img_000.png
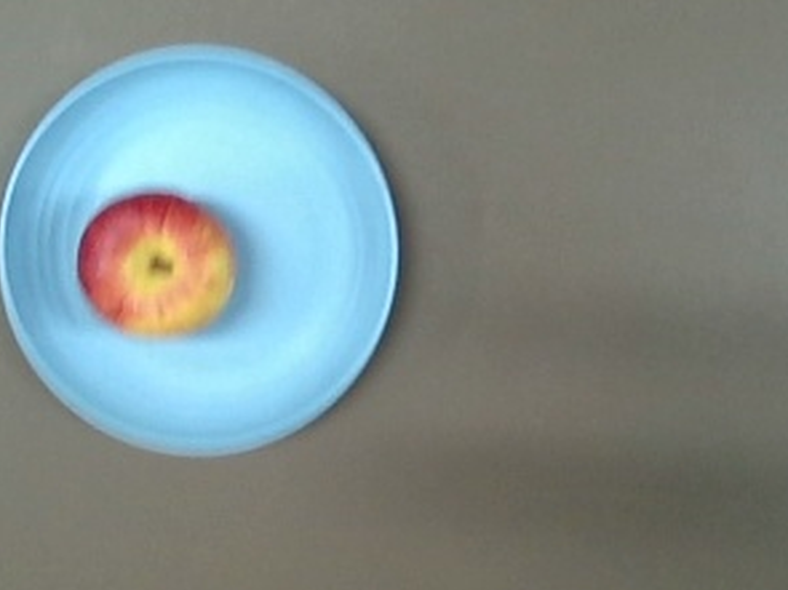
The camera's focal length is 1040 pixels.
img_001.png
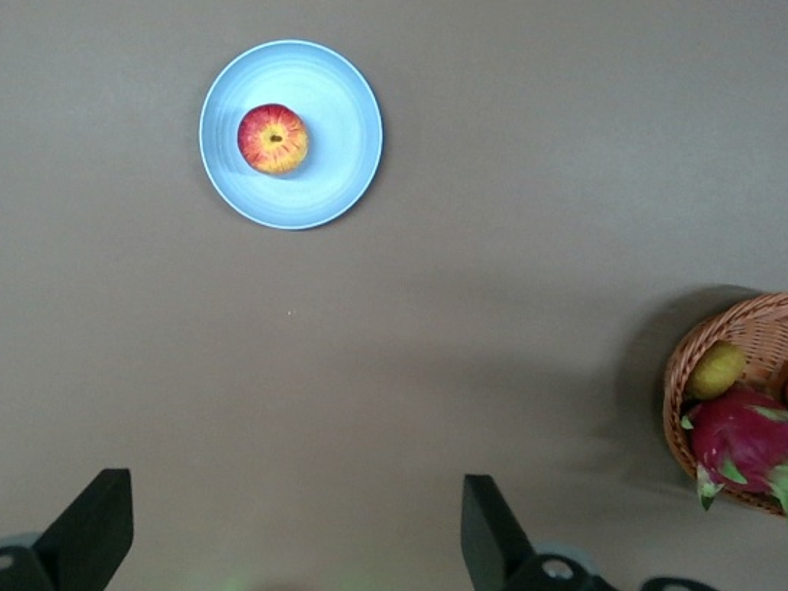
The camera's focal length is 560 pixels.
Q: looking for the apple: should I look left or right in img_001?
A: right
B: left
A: B
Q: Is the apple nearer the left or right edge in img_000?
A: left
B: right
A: A
